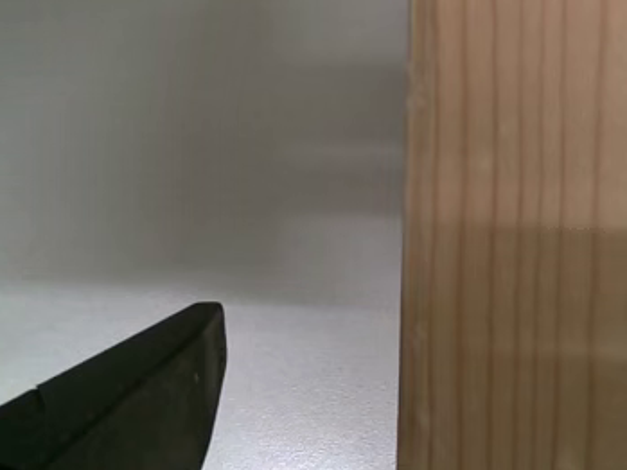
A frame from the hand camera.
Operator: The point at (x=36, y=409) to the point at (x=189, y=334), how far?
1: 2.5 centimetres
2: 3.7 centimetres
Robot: 1
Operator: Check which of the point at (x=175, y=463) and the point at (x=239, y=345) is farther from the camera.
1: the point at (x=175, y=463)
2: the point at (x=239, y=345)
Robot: 2
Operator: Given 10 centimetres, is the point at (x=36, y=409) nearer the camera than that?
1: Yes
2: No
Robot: 1
